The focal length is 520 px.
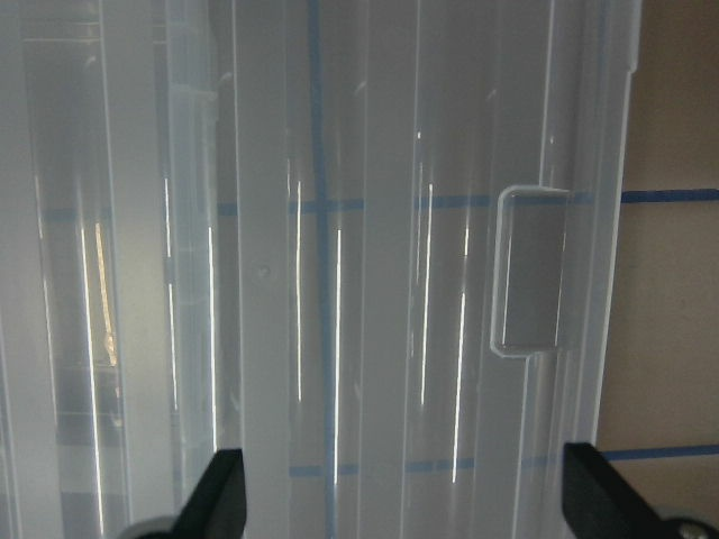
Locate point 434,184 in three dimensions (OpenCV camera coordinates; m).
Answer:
(0.060, -0.071, 0.425)

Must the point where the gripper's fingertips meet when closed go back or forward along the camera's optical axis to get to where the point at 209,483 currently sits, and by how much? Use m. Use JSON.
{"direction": "back", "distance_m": 0.035}

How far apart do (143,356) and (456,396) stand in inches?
10.46

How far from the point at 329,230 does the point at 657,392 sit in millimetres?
325

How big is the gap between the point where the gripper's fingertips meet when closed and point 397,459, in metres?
0.319

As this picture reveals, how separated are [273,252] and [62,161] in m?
0.177

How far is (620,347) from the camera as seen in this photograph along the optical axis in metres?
0.456

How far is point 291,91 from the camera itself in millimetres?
408

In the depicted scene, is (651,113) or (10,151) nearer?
(10,151)

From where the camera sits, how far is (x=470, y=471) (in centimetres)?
46.6

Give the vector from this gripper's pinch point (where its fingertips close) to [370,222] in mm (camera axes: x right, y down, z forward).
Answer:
(-5, -98, 267)

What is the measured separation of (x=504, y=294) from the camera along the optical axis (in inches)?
17.42

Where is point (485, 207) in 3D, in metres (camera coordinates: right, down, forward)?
(0.103, -0.053, 0.431)

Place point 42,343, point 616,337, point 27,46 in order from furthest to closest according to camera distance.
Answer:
point 616,337, point 42,343, point 27,46

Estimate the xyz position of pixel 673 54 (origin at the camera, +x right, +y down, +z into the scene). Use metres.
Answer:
(0.253, -0.176, 0.421)

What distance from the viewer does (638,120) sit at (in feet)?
1.400

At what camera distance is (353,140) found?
41.7cm

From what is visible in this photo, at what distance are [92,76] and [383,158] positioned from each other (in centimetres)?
23.3

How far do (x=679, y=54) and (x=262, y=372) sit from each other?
16.93 inches

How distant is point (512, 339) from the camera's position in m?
0.449

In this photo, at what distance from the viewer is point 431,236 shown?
432 mm

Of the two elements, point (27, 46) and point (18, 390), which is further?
point (18, 390)

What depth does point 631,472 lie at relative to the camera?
1.556ft

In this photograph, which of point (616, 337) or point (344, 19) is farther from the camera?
point (616, 337)

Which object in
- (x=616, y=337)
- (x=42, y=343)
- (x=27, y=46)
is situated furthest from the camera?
(x=616, y=337)

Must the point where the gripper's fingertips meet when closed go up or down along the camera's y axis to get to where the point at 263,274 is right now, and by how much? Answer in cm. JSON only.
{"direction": "up", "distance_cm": 5.5}

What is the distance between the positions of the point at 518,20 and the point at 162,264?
1.122ft
